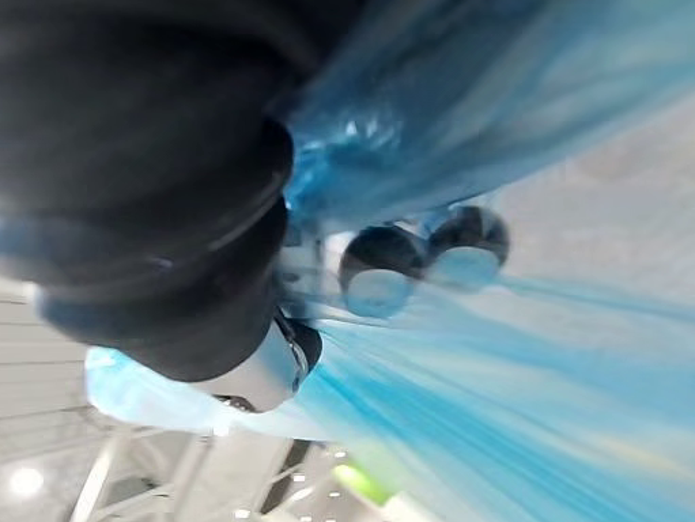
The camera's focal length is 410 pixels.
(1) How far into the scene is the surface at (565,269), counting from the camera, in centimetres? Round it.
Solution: Depth: 11 centimetres.
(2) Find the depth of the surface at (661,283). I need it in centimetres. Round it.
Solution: 11 centimetres from the camera.
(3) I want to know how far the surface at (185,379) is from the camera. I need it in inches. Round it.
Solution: Roughly 3 inches.
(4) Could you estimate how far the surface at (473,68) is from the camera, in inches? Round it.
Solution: It's 3 inches away.
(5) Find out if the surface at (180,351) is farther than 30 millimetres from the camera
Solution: yes
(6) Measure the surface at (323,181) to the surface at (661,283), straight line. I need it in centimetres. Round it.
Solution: 9 centimetres
